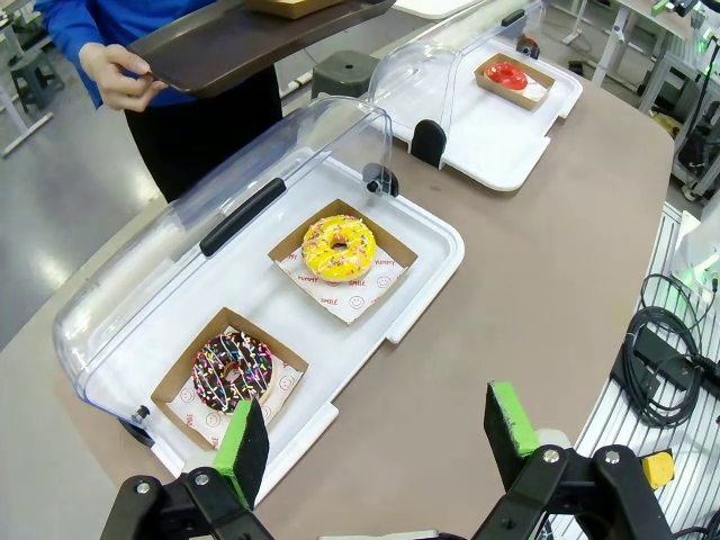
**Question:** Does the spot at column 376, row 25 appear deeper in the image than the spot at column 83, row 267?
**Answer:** Yes.

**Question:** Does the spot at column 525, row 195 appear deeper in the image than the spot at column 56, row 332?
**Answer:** Yes.

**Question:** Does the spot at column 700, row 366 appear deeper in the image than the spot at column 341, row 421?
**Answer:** Yes.

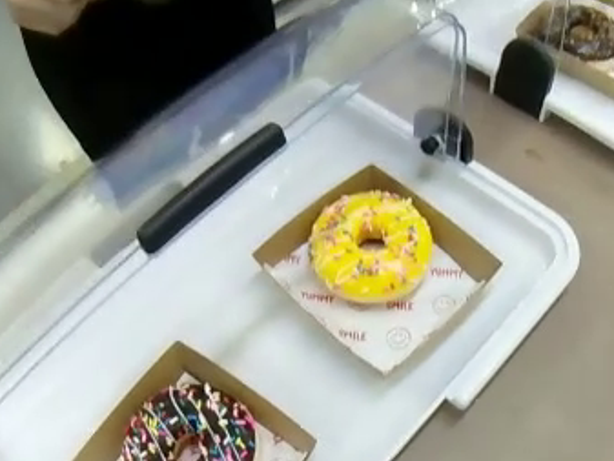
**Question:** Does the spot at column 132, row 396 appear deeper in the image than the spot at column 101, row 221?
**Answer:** Yes.

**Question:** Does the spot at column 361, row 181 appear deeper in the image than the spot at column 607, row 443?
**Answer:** Yes.

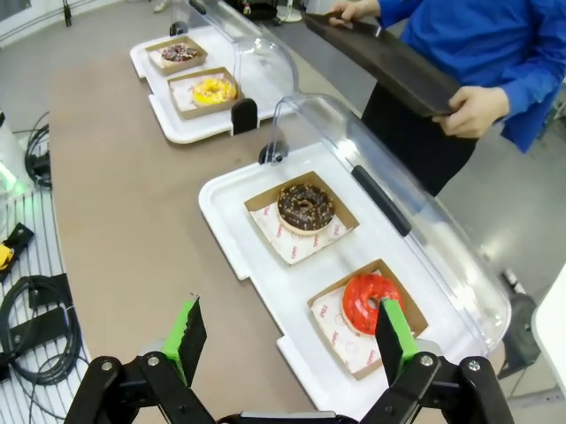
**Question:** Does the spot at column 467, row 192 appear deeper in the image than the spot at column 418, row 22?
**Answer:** Yes.

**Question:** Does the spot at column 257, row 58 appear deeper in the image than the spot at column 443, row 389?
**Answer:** Yes.

